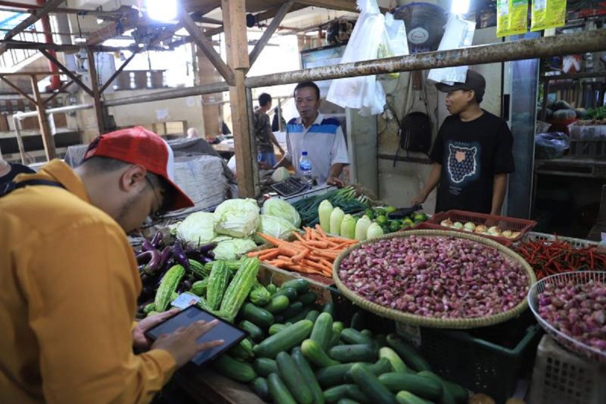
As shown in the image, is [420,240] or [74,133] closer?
[420,240]

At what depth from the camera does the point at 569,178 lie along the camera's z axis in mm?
6512

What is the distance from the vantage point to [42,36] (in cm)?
1046

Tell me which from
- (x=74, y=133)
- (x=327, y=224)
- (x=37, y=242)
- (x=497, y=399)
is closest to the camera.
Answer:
(x=37, y=242)

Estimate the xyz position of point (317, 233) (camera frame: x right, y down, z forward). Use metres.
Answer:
(0.12, 0.25, 3.26)

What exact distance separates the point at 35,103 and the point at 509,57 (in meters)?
8.47

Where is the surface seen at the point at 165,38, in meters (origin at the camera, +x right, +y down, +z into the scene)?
(-2.00, -2.38, 5.93)

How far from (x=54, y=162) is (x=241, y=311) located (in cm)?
124

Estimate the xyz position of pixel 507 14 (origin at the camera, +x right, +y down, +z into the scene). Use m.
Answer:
(1.60, -1.47, 3.18)

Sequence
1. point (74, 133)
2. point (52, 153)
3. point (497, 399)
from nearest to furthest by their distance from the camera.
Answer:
point (497, 399) → point (52, 153) → point (74, 133)

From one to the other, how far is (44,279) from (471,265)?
1.86 metres

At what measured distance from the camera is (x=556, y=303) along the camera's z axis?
5.34 feet

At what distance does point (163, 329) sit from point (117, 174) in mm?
837

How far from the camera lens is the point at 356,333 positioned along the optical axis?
1.96 metres

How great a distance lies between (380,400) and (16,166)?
3.32m

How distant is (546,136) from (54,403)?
6.29 metres

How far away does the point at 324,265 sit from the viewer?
2695mm

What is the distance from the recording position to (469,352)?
67.7 inches

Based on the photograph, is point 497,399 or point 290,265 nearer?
point 497,399

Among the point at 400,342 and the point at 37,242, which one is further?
the point at 400,342

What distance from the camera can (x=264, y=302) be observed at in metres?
2.24

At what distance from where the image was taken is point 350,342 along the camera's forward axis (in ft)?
6.37

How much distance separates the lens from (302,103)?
5.03 meters
